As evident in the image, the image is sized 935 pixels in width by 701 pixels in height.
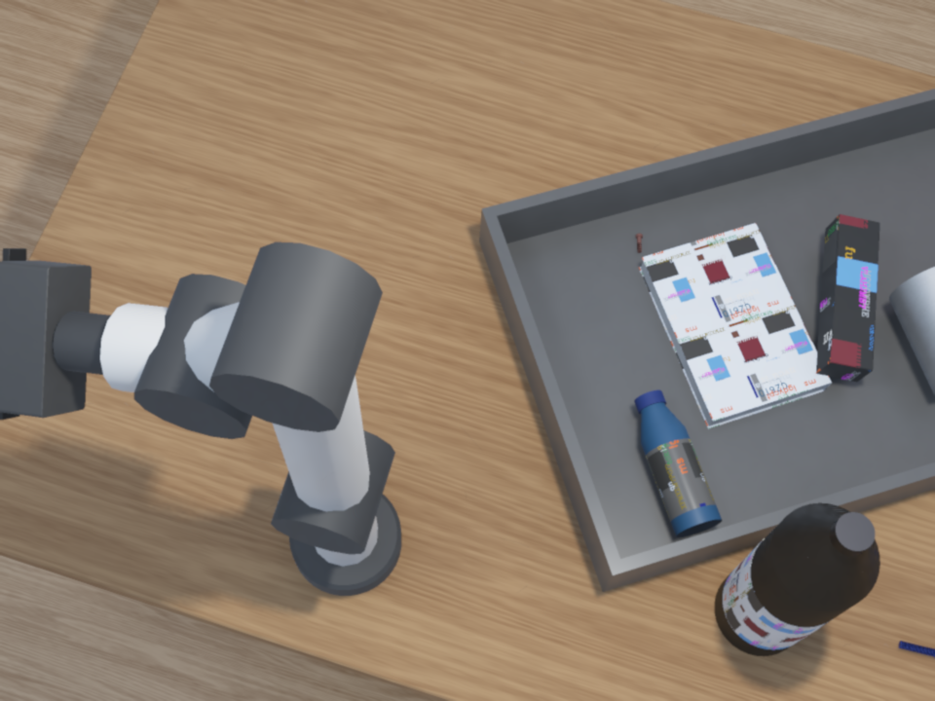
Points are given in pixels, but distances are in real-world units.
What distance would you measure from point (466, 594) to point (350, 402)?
0.452 meters

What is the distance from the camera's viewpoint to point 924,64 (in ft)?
7.687

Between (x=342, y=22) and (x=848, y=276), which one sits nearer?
(x=848, y=276)

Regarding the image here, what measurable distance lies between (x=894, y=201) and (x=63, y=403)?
934 mm

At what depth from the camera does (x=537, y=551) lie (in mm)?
1285

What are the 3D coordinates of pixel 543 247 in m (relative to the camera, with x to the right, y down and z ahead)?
(0.083, -0.111, 1.408)

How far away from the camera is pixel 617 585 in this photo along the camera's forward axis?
49.74 inches

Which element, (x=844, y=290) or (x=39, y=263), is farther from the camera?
(x=844, y=290)

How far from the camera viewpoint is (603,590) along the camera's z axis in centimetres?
126.5

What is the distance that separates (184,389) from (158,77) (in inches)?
28.41

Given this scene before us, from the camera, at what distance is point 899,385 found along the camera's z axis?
135.9 cm

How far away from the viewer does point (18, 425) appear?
1.320 metres

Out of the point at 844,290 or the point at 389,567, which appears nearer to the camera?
the point at 389,567

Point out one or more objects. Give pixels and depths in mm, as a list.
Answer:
- book [732,325]: 1352 mm
- bottle [798,579]: 1031 mm

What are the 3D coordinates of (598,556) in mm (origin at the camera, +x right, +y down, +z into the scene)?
(125, 197, 1242)

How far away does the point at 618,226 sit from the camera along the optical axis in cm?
142.1

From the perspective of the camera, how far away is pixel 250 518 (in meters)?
1.290

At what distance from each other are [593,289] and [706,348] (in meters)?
0.137
